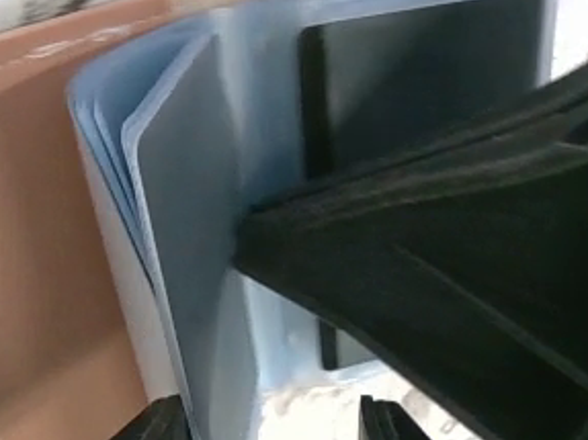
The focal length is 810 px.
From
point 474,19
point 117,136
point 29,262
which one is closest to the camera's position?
point 117,136

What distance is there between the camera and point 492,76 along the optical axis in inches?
7.02

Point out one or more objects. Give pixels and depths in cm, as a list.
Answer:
- raised sleeve leaf (201,285): 14.6 cm

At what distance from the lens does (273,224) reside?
160mm

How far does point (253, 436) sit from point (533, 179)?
0.326 feet

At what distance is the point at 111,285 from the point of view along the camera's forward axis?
0.16 m

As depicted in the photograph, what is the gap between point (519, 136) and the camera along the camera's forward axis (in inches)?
5.25

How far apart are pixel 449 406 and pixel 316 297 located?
0.112ft

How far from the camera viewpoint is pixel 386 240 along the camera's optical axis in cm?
14.8

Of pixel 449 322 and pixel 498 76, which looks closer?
pixel 449 322

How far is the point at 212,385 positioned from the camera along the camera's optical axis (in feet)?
0.49

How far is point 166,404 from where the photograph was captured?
0.435ft

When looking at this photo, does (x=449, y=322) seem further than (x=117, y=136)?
Yes

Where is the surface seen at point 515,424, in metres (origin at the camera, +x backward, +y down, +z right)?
(-0.147, 0.038, 0.042)

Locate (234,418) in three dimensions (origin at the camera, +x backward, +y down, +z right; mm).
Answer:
(-168, 42, -13)

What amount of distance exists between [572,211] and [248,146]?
0.07 meters

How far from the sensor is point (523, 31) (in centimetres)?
17.6

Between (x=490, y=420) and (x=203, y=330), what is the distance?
0.06 m
